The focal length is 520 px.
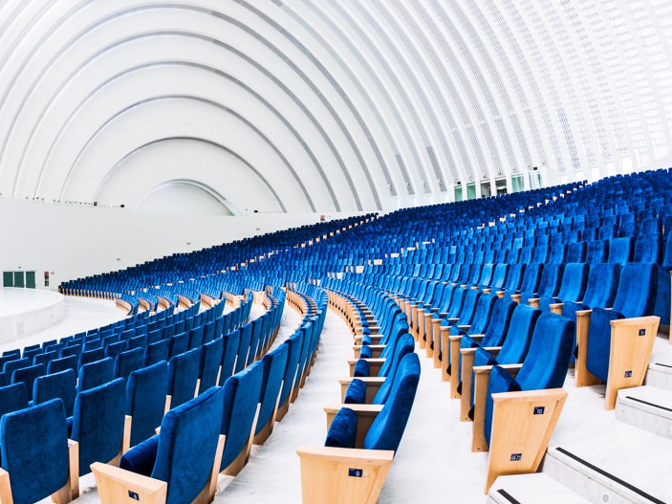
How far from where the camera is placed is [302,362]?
3597mm

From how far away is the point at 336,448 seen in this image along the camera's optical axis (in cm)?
163

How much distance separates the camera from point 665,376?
7.65ft

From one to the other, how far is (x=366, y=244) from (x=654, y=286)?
35.1ft

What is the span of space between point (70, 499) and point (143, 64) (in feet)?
78.4

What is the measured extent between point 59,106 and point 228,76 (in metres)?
8.04

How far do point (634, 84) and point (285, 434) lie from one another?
16.0 meters

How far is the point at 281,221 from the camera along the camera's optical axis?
82.6ft

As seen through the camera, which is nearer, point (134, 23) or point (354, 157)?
point (134, 23)

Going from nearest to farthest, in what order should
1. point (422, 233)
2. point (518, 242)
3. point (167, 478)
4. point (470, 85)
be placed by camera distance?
point (167, 478) → point (518, 242) → point (422, 233) → point (470, 85)

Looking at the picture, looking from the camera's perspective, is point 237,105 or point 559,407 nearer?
point 559,407

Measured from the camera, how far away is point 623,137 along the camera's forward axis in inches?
657

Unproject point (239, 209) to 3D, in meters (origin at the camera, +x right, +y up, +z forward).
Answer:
(-5.14, 2.22, 27.09)

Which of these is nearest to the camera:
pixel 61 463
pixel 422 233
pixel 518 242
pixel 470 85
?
pixel 61 463

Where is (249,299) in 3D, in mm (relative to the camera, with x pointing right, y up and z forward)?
(-1335, -732, 7904)

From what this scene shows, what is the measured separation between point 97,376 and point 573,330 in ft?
8.25

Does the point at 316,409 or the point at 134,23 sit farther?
the point at 134,23

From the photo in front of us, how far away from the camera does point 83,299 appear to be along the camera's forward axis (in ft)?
52.6

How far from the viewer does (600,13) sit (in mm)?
14459

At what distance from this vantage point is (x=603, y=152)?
17.5 meters

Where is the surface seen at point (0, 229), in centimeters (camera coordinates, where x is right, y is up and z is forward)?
(-1087, 75, 1597)

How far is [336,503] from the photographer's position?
1.57 m

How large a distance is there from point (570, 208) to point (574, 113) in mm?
9646
